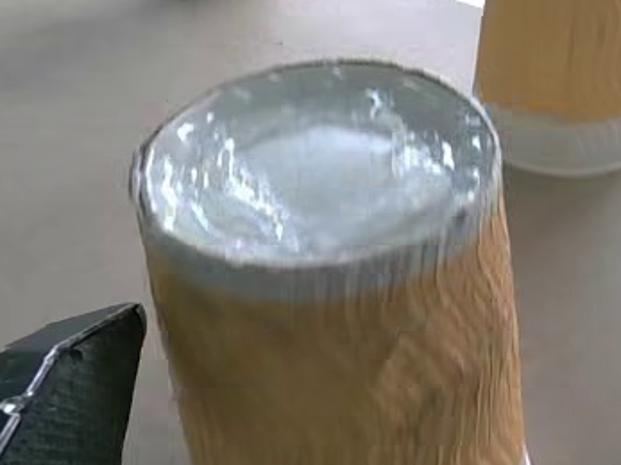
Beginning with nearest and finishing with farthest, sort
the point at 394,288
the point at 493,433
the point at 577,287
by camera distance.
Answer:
the point at 394,288
the point at 493,433
the point at 577,287

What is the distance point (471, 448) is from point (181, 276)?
55mm

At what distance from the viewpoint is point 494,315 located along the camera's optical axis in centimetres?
10.9

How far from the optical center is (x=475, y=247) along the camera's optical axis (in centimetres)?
9.9

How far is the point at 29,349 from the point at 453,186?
0.194 ft

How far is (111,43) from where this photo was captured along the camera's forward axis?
13.84 inches

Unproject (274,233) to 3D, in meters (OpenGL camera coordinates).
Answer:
(-0.005, 0.000, -0.096)

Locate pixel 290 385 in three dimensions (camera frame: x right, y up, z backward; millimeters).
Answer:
(-3, -21, -98)

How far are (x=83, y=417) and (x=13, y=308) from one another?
14.3 centimetres

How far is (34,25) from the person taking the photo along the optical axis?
380mm

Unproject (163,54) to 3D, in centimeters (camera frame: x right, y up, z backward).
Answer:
(-6.9, 8.3, -33.5)

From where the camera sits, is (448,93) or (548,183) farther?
(548,183)

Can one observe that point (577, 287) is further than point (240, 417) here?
Yes

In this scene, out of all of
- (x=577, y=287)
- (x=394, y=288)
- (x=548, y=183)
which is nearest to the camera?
(x=394, y=288)

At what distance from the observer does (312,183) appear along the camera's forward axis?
10.5 cm

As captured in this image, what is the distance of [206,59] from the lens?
32.6 centimetres

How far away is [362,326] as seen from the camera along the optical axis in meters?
0.093

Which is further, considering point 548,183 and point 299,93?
point 548,183

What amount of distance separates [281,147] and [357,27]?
23.6 centimetres

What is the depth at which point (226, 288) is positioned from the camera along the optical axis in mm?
93

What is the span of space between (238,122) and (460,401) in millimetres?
58

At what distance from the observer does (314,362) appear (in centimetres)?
9.5
